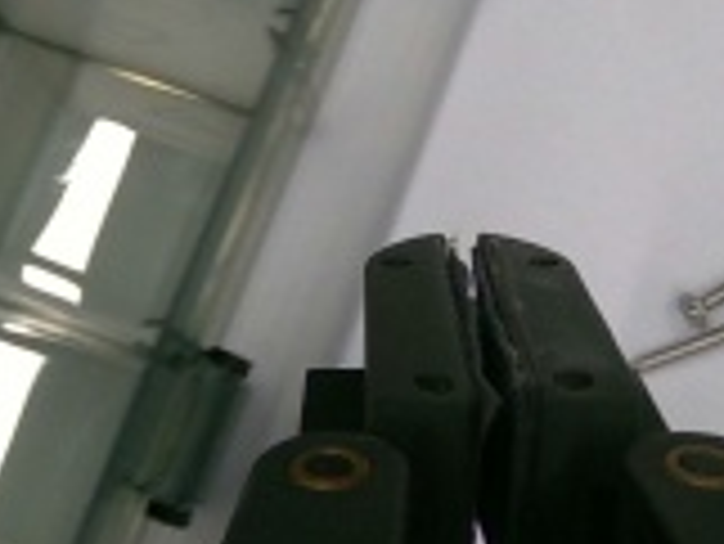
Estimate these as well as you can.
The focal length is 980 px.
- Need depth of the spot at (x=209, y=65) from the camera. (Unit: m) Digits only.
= 0.165
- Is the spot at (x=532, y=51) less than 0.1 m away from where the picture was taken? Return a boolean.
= false
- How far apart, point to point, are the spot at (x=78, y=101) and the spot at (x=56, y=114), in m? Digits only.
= 0.005
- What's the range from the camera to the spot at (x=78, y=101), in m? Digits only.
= 0.183
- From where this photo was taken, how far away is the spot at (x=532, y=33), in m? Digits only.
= 0.182
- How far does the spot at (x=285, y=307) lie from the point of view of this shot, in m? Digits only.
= 0.172
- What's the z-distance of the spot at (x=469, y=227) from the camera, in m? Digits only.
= 0.174
